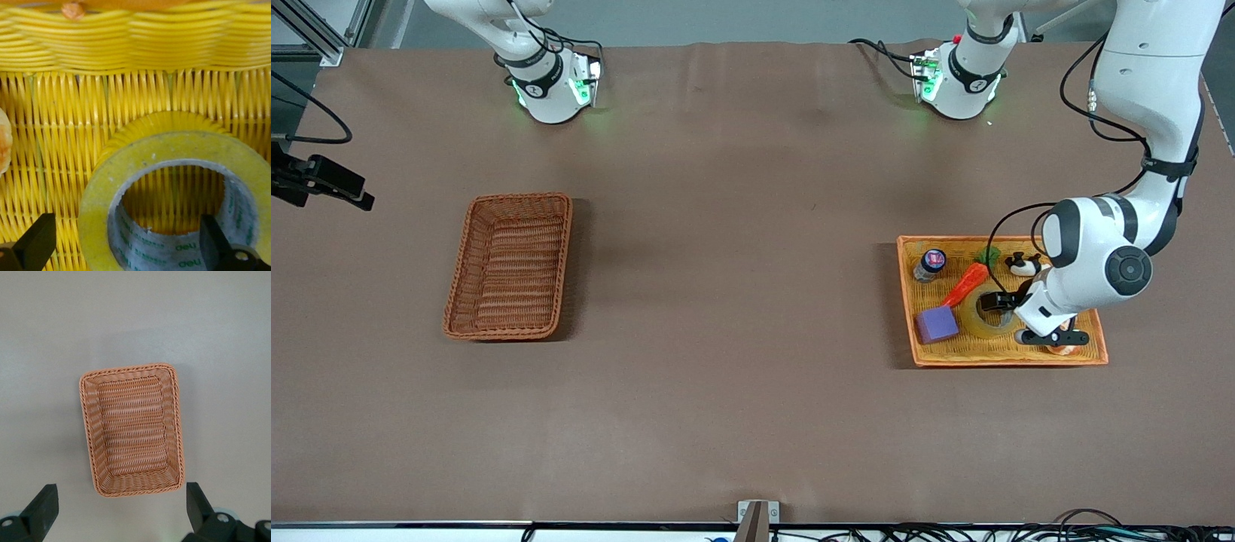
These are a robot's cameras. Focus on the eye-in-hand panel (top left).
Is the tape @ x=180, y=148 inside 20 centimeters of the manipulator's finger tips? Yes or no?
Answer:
yes
